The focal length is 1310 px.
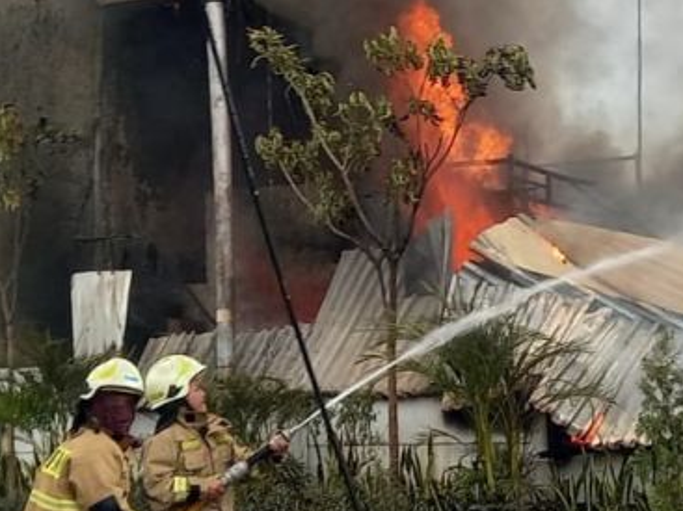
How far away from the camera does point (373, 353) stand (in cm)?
983

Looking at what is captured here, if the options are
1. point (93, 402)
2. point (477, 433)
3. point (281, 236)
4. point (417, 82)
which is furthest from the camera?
point (281, 236)

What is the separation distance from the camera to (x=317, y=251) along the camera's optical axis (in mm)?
15553

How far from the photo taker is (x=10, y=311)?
42.9 ft

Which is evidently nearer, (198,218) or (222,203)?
(222,203)

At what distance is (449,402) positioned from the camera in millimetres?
9013

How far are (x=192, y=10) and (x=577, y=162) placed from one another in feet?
16.7

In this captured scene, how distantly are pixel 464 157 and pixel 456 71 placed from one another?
20.4 feet

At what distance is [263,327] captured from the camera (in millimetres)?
13678

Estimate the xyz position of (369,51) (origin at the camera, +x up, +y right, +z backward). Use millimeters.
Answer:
(1432, 199, -9246)

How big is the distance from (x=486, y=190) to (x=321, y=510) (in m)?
6.60

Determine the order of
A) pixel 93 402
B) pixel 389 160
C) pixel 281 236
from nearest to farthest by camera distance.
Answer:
1. pixel 93 402
2. pixel 389 160
3. pixel 281 236

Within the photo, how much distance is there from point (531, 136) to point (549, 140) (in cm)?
35

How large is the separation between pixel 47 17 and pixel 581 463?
34.3ft

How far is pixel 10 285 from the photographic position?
14138mm

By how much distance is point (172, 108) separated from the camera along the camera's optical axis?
16.3 metres

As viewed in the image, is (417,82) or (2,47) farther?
(2,47)

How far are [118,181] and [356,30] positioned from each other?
3373 mm

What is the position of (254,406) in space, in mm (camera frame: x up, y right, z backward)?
(-1102, -635, -9654)

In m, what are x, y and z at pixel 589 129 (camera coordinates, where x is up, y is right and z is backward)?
(1.65, 3.23, -17.00)

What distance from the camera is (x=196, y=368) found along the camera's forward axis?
21.6 ft

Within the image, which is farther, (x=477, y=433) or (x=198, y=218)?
(x=198, y=218)

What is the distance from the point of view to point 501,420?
8364 mm
